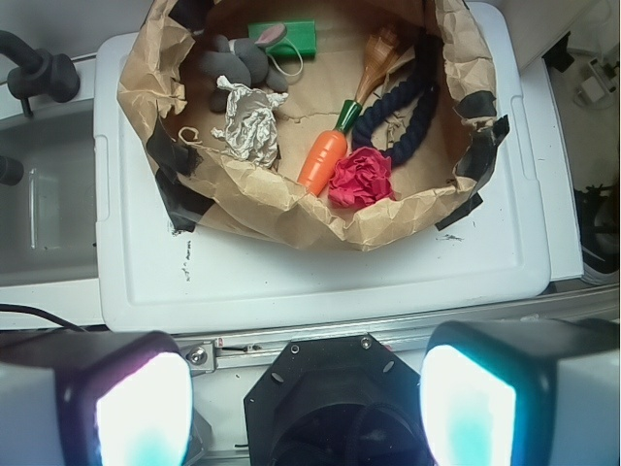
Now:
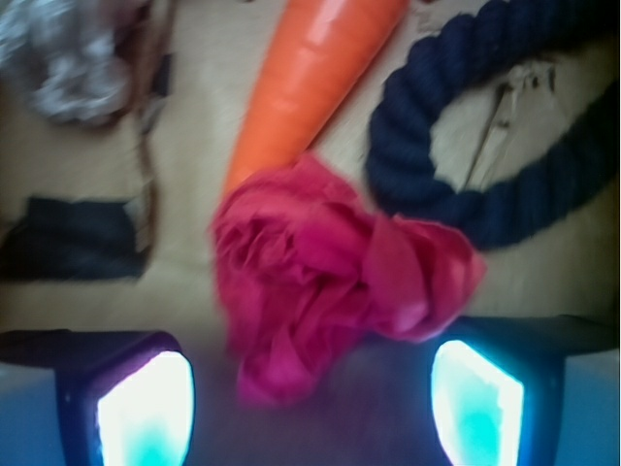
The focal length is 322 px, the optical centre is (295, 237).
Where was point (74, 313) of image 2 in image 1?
[264, 242]
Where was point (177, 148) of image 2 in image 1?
[289, 175]
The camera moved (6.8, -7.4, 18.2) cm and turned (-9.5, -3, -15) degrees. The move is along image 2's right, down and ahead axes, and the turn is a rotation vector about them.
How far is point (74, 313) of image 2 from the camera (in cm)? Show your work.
Same point in image 1: (264, 242)
Lens distortion: too large to triangulate
Estimated depth ≈ 10.5 cm
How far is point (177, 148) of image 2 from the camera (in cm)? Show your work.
Same point in image 1: (289, 175)
Lens distortion: small
Corrected for the turn = (289, 175) rotated by (9.5, 3, 15) degrees = (330, 121)
Parallax in x = 330 - 177 = 153 px
Pixels from centre = 330 - 295 = 35 px
Depth = (focal length * move right - pixels from centre * move ahead) / parallax = (322 * 6.8 - 35 * 18.2) / 153 = (2189.6 - 637) / 153 = 1552.6 / 153 = 10.1 cm
